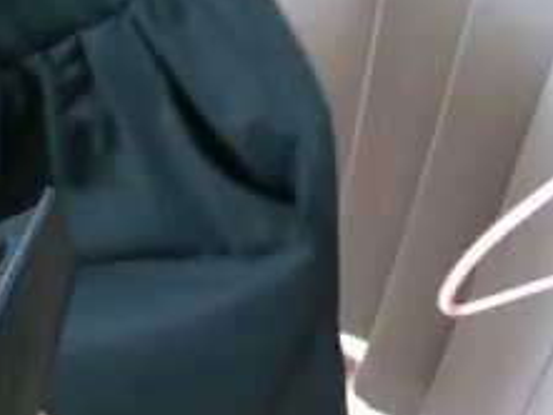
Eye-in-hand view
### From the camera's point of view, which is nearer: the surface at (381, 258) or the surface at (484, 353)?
Of the two, the surface at (381, 258) and the surface at (484, 353), the one nearest the camera is the surface at (484, 353).

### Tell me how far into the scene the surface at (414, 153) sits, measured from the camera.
Looking through the camera, the surface at (414, 153) is about 118.9 cm away.

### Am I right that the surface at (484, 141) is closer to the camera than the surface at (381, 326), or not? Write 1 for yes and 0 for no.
1

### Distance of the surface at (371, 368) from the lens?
The distance from the camera to the surface at (371, 368) is 143.1 cm.

